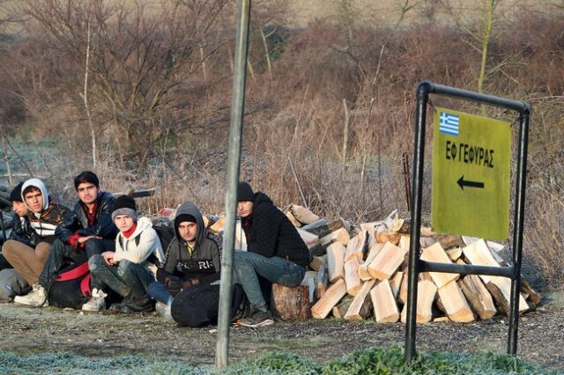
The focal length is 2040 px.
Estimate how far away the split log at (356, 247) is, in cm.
1981.2
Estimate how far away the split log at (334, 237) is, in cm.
2081.2
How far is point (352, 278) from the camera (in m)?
19.000
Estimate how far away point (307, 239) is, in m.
20.812
